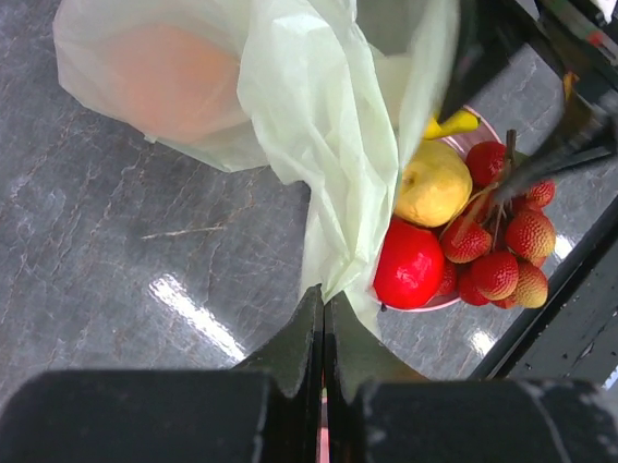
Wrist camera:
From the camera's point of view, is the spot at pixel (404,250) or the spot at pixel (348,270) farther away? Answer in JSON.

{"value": "spot at pixel (404,250)"}

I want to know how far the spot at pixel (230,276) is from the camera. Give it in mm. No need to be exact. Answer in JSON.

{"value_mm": 375}

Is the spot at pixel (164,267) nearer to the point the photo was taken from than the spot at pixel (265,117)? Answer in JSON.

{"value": false}

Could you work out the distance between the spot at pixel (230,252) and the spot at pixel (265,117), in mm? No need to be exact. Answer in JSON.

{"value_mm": 256}

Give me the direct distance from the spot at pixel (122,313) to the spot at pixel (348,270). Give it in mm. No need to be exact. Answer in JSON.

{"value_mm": 292}

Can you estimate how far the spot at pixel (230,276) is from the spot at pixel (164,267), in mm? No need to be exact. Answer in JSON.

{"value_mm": 55}

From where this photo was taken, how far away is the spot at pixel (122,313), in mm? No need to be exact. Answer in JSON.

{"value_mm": 357}

